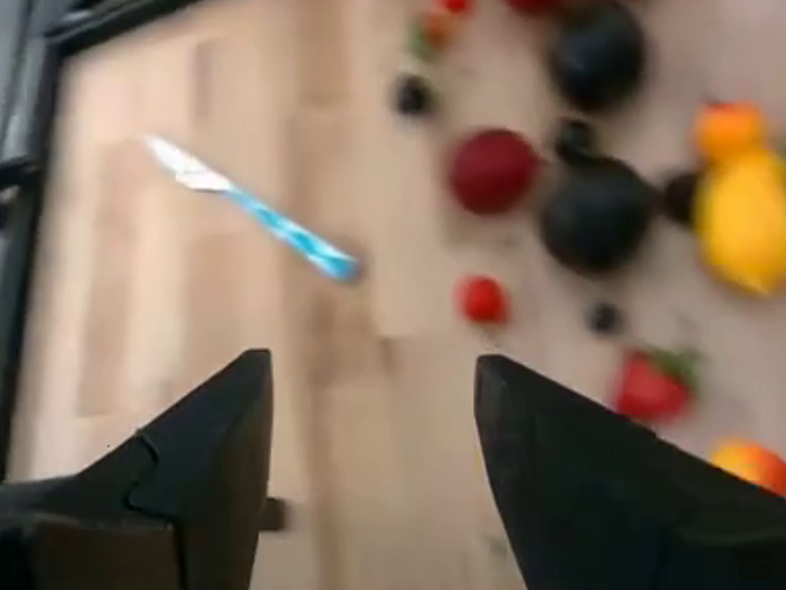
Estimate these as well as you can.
From where the picture was taken, the small orange fruit near [743, 456] is about 10 inches away.
The forward offset of the dark berry near [578, 139] from the gripper's fingertips along the gripper's axis is 10 inches.
The along-axis distance from the fingertips to the smooth yellow fruit near [751, 222] works out to 7 inches.
Compared with the fingertips, the small orange fruit near [743, 456] sits off to the side by 6 inches right.
Relative to the end effector, the dark berry near [578, 139] falls on the right.
The TCP must translate sideways to align with the smooth yellow fruit near [751, 222], by 7 inches right.
